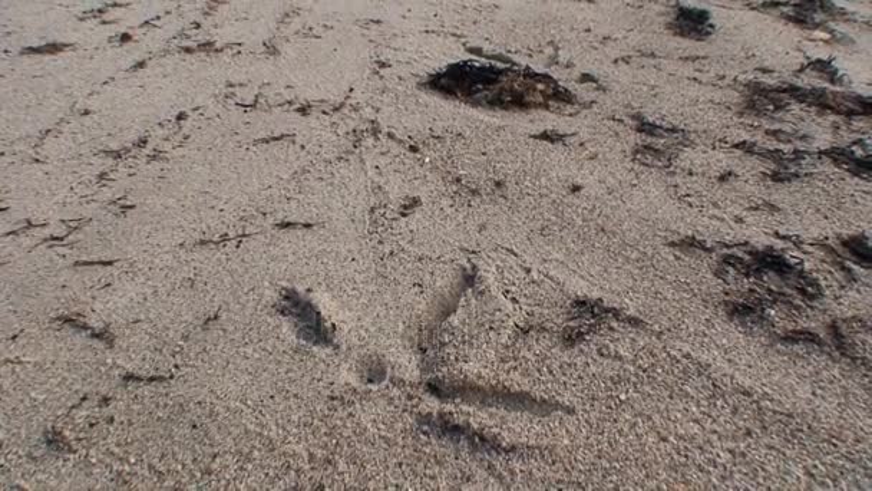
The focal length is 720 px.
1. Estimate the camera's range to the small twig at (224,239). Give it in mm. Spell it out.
six hundred twenty-four millimetres
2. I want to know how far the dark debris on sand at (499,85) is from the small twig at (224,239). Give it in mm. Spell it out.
three hundred fifty millimetres
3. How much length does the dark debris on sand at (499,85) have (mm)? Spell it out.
one hundred sixty-four millimetres
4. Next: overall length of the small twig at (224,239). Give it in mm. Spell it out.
fifty-seven millimetres
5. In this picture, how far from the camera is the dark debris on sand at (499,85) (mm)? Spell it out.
seven hundred ninety-two millimetres
